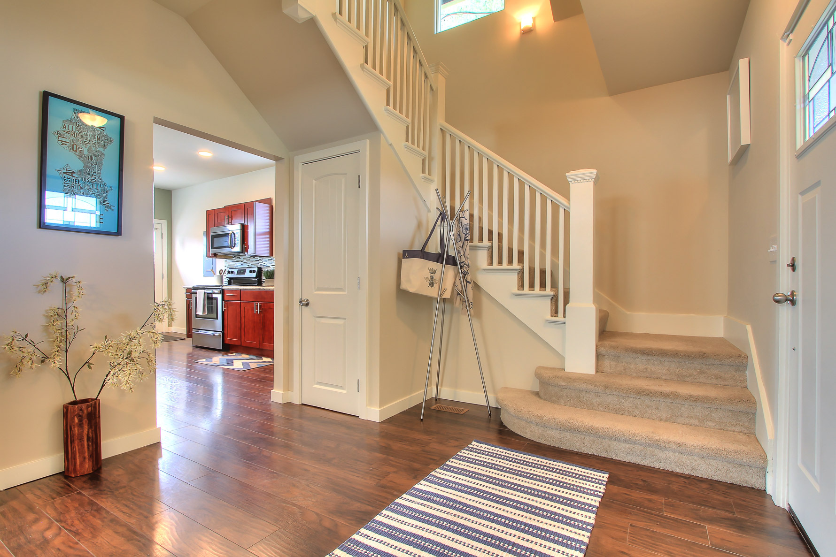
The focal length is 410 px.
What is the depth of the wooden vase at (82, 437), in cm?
209.0
